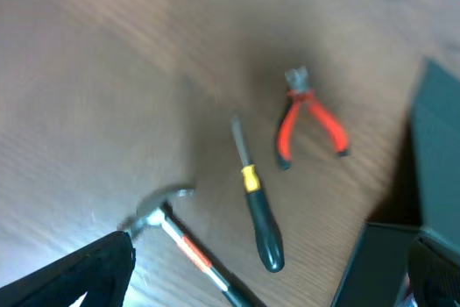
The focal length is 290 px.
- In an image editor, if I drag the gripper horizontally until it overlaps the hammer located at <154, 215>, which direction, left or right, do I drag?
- Left
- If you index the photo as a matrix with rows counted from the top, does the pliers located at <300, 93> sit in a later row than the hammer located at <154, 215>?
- No
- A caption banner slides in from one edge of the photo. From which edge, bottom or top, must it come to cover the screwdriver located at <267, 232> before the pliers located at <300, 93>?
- Bottom
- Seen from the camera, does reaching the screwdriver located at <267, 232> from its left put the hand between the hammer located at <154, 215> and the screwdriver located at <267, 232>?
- Yes
